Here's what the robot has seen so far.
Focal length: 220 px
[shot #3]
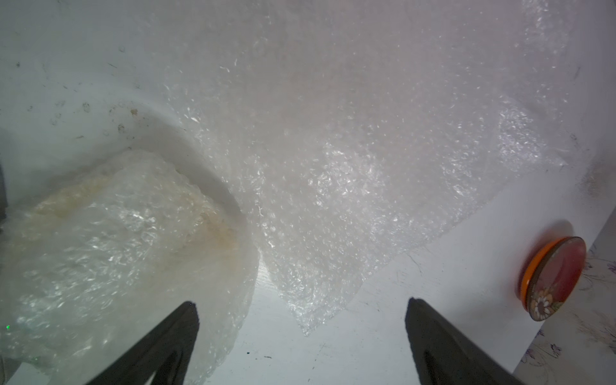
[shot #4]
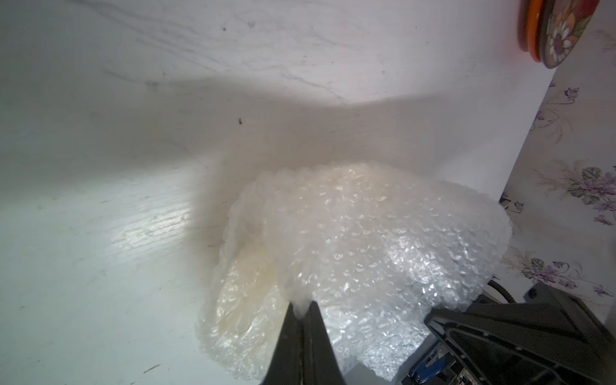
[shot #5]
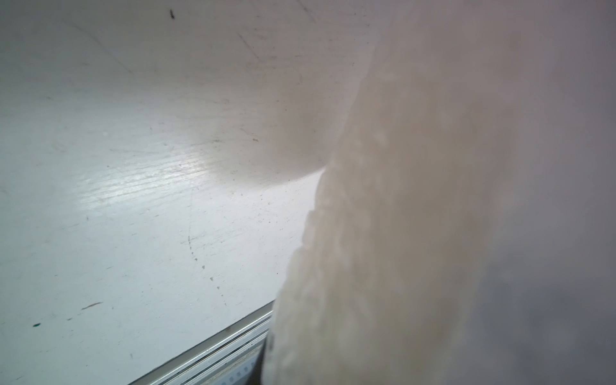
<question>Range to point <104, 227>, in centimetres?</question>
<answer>12.5 cm</answer>
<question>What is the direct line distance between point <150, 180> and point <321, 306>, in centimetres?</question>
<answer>13.7 cm</answer>
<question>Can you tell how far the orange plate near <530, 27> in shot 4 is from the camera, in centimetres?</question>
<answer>22.7 cm</answer>
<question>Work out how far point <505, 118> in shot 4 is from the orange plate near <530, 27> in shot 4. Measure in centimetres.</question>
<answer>11.9 cm</answer>
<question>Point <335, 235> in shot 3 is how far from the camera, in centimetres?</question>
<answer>23.7 cm</answer>
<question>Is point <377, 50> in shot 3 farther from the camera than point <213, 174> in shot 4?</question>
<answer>yep</answer>
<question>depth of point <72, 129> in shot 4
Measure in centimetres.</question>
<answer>8.8 cm</answer>
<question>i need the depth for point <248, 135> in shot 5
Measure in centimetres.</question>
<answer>14.4 cm</answer>
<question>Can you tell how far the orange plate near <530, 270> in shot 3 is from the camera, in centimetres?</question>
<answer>37.4 cm</answer>
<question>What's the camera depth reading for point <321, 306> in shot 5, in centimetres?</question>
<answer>15.9 cm</answer>
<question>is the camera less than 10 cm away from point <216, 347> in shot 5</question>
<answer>nope</answer>
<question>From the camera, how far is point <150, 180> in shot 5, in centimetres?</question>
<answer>12.6 cm</answer>
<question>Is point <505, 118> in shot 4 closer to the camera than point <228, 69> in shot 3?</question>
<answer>nope</answer>
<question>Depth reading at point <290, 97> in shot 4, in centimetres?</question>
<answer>13.0 cm</answer>
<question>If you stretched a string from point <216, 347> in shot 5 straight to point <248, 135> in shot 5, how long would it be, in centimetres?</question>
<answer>24.4 cm</answer>
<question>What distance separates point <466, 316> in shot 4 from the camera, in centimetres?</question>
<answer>15.7 cm</answer>
